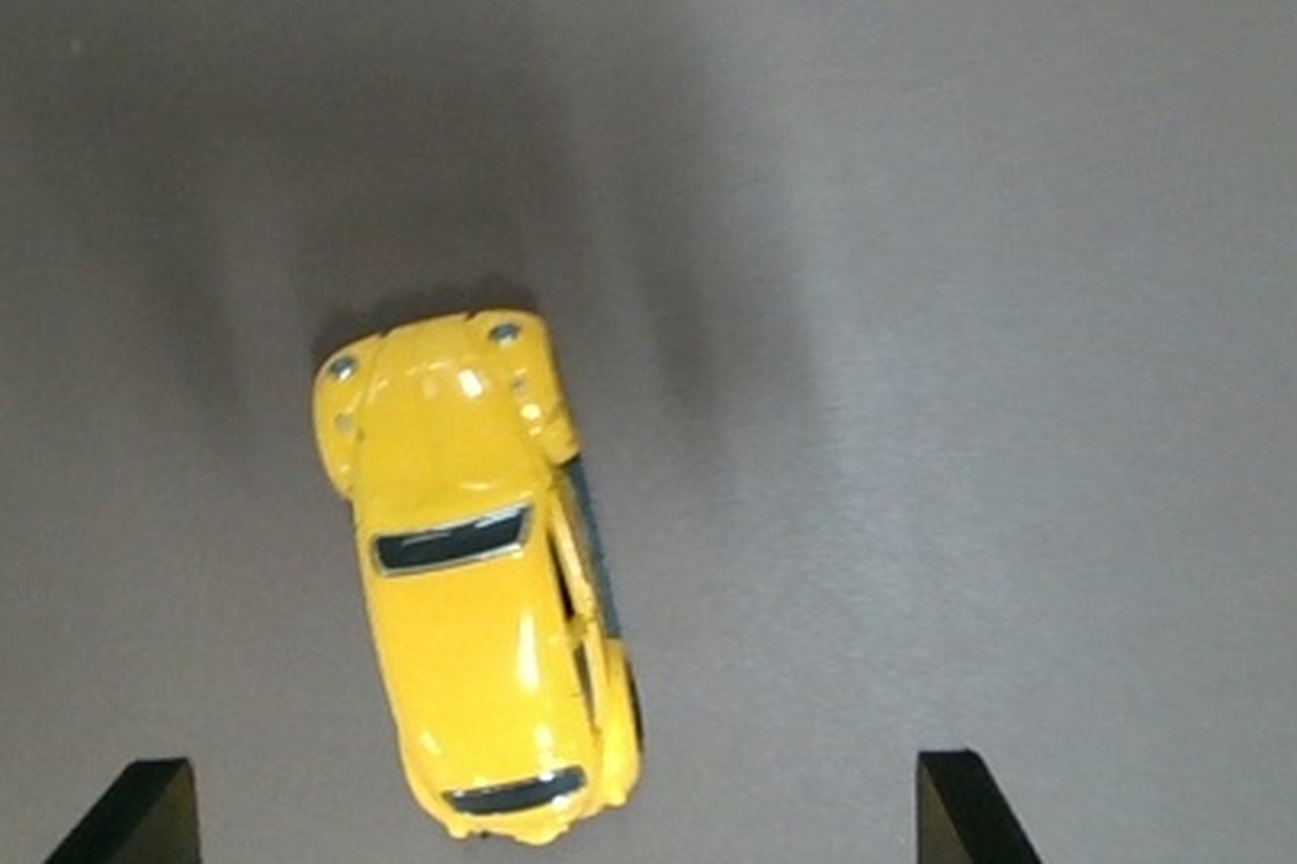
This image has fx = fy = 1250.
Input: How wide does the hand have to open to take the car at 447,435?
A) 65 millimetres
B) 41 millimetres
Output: B
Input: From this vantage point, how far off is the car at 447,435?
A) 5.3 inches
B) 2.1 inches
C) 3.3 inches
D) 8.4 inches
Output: D
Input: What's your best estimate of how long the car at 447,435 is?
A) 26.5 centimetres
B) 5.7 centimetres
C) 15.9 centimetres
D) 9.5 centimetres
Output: D
